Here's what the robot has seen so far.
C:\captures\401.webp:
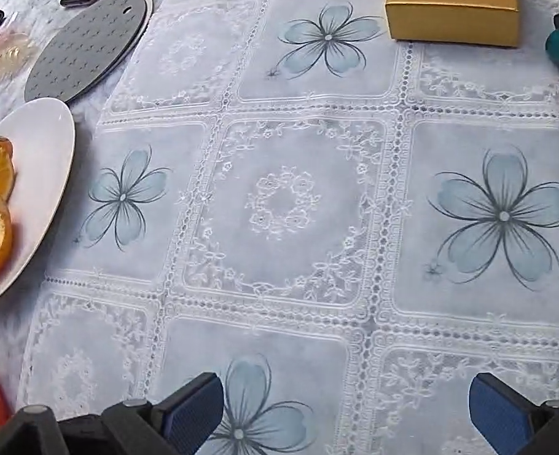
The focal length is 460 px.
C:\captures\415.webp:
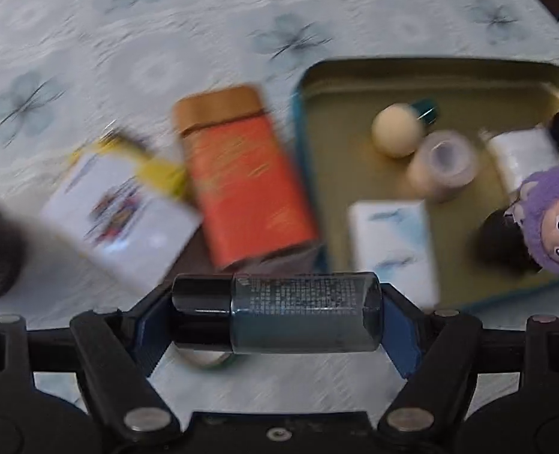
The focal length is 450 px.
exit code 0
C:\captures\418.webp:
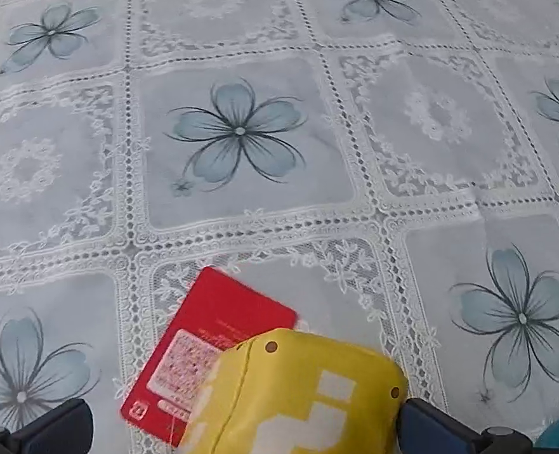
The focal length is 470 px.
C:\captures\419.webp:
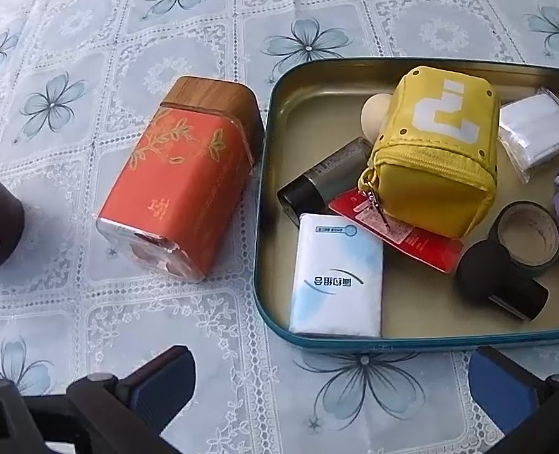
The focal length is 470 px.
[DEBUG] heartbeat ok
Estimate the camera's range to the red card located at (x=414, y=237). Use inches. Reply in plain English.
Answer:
That's 10.6 inches.
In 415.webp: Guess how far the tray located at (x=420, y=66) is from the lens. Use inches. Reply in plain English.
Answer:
That's 14.3 inches.
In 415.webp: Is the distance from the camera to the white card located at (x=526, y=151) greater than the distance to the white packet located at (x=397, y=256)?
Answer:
Yes.
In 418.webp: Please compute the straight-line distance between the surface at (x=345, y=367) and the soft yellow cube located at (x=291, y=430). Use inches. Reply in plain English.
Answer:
Estimated: 1.0 inches.
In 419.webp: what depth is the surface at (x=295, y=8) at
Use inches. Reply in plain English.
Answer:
That's 16.9 inches.
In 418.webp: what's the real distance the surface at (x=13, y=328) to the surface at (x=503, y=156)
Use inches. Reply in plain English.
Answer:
They're about 11.8 inches apart.
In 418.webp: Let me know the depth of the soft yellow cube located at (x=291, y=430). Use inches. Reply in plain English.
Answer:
It's roughly 4.7 inches from the lens.
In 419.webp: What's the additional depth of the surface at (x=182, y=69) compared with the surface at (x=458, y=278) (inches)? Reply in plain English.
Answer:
It's 5.7 inches farther away.
